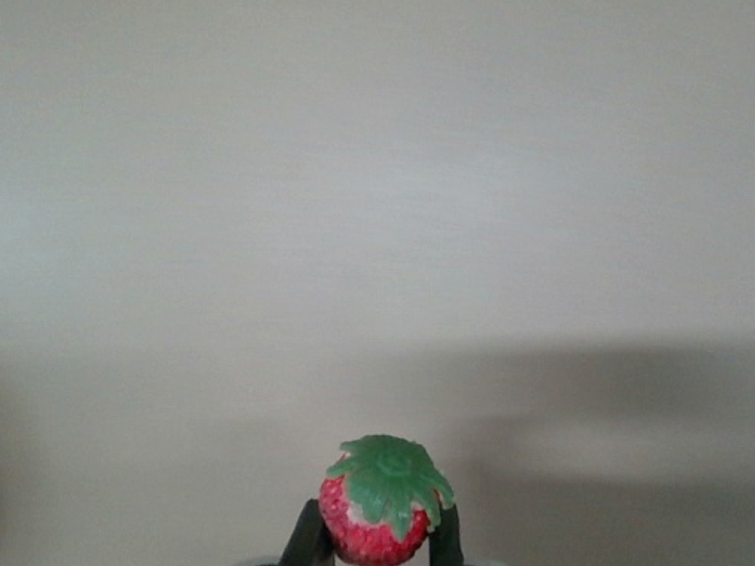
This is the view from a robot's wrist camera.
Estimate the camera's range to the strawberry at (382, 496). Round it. about 14 cm
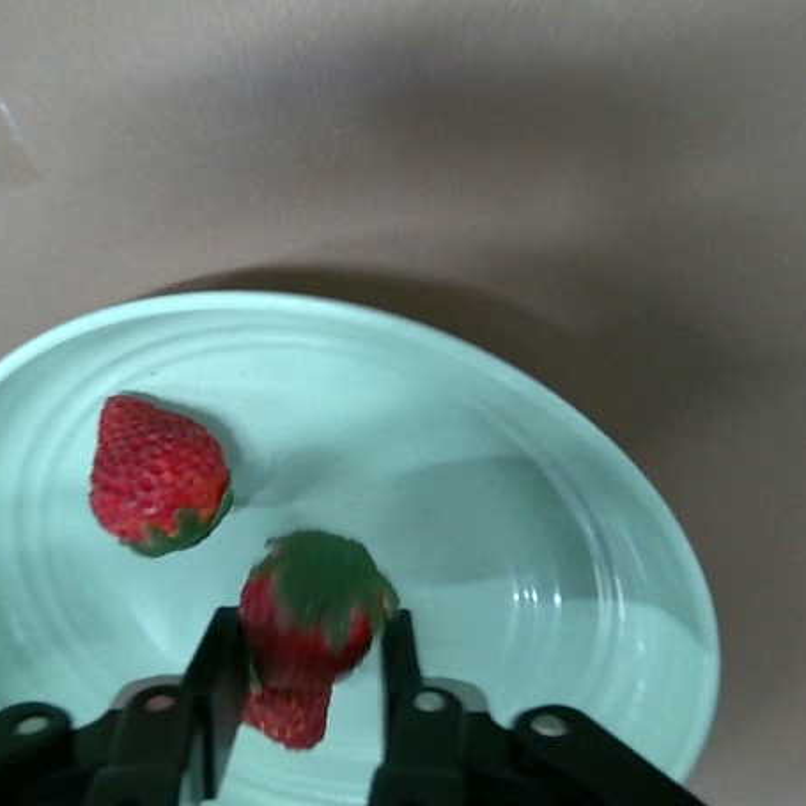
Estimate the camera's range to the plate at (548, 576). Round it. about 17 cm
